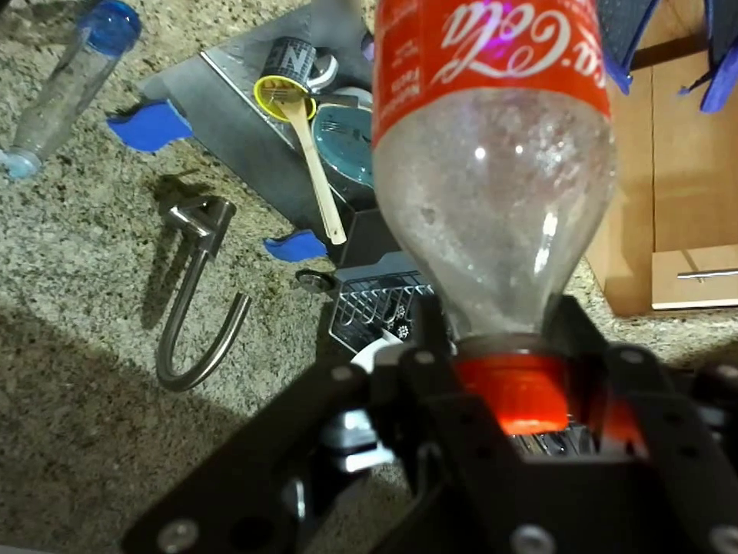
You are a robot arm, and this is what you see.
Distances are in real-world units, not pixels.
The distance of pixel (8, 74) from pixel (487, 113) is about 86.8 centimetres.
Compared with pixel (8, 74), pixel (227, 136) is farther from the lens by 16.7 centimetres.
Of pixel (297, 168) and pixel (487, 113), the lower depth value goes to pixel (487, 113).
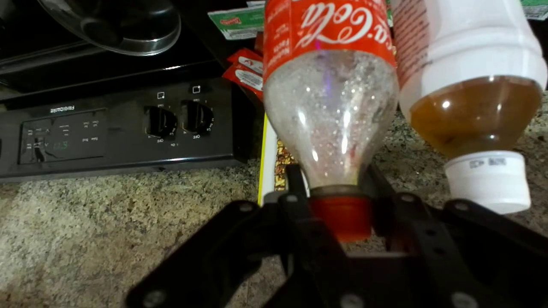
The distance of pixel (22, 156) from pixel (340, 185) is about 76.5 centimetres.
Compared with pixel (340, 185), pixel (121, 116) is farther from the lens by 44.7 centimetres.
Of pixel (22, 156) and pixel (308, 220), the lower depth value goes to pixel (308, 220).
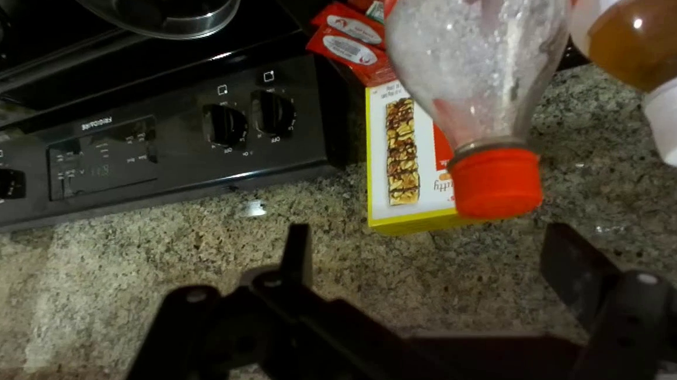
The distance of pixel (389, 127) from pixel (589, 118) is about 24.2 centimetres.
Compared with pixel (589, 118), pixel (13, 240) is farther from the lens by 36.9 centimetres.
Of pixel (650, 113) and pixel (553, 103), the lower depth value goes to pixel (650, 113).
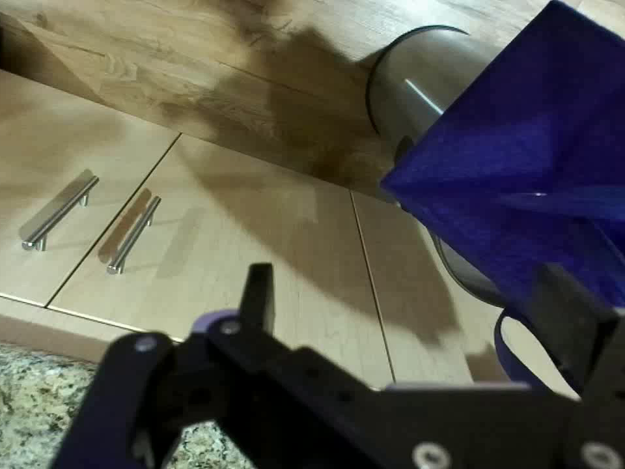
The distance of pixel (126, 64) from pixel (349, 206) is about 55.3 centimetres.
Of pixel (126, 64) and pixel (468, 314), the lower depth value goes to pixel (468, 314).
